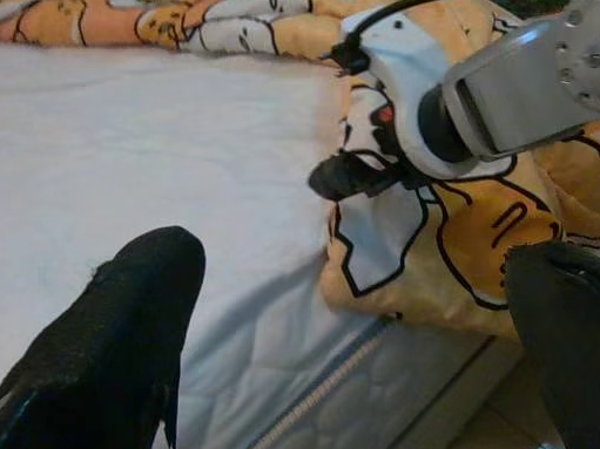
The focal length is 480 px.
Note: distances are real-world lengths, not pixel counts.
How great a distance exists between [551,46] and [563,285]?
156 mm

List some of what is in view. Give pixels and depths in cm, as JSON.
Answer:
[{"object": "blanket", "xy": [453, 253], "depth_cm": 42.0}]

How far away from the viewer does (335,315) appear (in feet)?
1.26

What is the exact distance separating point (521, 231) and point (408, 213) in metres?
0.12

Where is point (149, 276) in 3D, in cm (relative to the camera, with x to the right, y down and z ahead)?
(-2.4, 0.8, 7.6)

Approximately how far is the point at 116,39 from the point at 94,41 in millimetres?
48

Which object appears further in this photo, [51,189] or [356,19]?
[51,189]

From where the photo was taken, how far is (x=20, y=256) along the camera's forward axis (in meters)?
0.43

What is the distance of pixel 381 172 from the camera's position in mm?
314

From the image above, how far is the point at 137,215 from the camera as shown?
1.436 ft

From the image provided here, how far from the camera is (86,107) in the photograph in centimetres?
61.6

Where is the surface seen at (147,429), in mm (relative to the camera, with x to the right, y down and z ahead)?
(-23, 31, 74)

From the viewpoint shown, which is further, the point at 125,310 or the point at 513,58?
the point at 513,58

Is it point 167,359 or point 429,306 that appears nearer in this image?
point 167,359

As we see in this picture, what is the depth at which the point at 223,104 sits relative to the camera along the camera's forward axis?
556 millimetres

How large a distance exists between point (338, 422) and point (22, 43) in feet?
2.69

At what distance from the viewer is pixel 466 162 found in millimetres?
267

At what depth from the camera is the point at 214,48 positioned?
0.66 meters
